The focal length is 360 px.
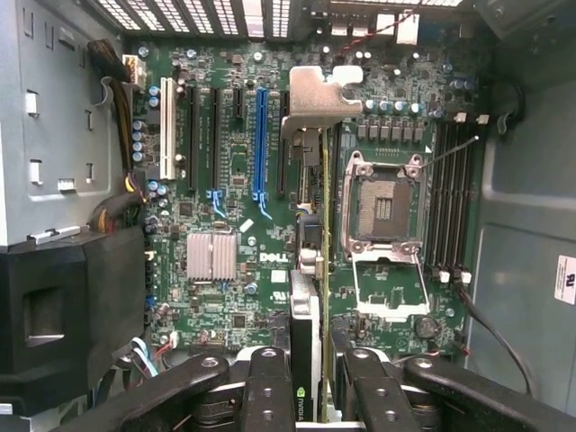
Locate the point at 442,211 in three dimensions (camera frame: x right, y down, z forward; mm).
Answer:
(146, -8, 331)

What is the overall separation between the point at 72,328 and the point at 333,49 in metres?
0.293

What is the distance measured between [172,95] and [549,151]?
30.1 centimetres

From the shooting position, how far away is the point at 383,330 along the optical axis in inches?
13.66

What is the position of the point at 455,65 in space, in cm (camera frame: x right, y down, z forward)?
(15.3, -14.1, 31.8)

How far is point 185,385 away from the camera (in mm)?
90

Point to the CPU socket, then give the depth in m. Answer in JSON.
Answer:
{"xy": [382, 206], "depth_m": 0.330}

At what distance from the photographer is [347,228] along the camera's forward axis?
331mm

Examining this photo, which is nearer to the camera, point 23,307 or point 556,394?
point 23,307

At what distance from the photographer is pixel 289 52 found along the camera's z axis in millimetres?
313

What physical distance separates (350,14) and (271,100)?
0.096 meters

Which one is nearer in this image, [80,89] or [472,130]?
[80,89]

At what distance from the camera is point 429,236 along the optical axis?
33.4 centimetres

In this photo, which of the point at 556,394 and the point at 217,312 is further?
the point at 217,312

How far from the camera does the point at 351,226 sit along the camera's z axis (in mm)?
331

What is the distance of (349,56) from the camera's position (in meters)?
0.312

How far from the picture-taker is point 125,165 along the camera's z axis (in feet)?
1.028

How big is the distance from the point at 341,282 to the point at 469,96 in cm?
20.8

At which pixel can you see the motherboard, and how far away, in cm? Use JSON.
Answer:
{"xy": [225, 206], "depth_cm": 32.7}
